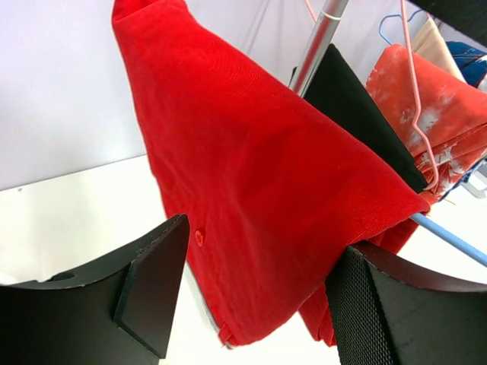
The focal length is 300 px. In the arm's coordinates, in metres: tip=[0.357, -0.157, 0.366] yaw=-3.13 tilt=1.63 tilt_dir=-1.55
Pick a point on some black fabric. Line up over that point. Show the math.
Black fabric: at (335, 91)
Spot straight below the gripper: (249, 221)
Error right in the image ≈ 0.130 m
Error up in the image ≈ 0.299 m
Image right, in the arm's axes = (cos(yaw), sin(yaw)) = (cos(-3.13), sin(-3.13)) = (-1.000, -0.012)
Image up, in the arm's axes = (-sin(yaw), cos(yaw)) = (0.012, -1.000)
Move = error right × image right + error up × image up = 0.130 × (-1.000, -0.012) + 0.299 × (0.012, -1.000) = (-0.126, -0.301) m
Target = tip + move = (0.357, -0.157) + (-0.126, -0.301) = (0.231, -0.458) m
Length of the move = √((-0.126)² + (-0.301)²) = 0.326 m
Lined up before the move (within 0.02 m)? 0.326 ≥ 0.02, so no
